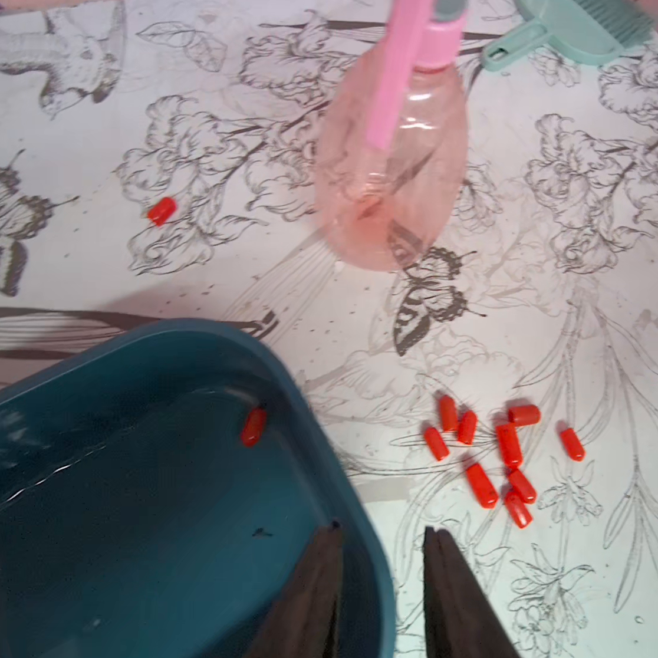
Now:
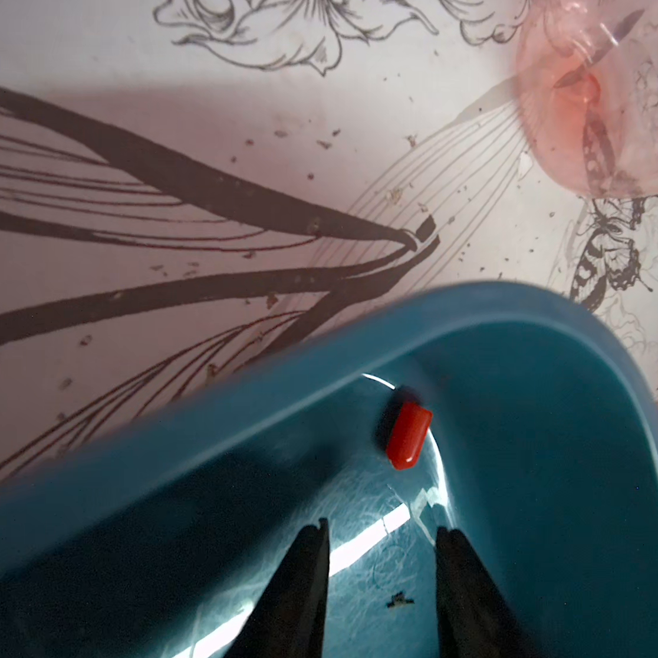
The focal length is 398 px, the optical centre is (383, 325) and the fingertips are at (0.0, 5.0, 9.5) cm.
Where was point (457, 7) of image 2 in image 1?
[280, 208]
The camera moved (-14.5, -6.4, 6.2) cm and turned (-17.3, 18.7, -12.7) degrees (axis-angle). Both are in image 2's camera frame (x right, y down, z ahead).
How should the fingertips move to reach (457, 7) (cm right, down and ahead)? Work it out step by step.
Match in image 1: (280, 208)
Lens distortion: small
Corrected for the turn = (280, 208) rotated by (17.3, -18.7, 12.7) degrees = (145, -20)
Disparity in x = 145 − 457 = -312 px
Pixels from centre = 145 − 383 = -238 px
Depth = (focal length × move right − pixels from centre × move ahead) / disparity = (398 × (-14.5) − (-238) × 6.2) / (-312) = (-5771 − (-1475.6)) / (-312) = -4295.4 / (-312) = 13.8 cm
Right of the camera ≈ 2.6 cm
Down from the camera ≈ -10.4 cm
Offset = (right, down, depth) − fingertips = (2.6, -10.4, 13.8) − (0.0, 5.0, 9.5) = (2.6, -15.4, 4.3) cm
Between the fingers? no
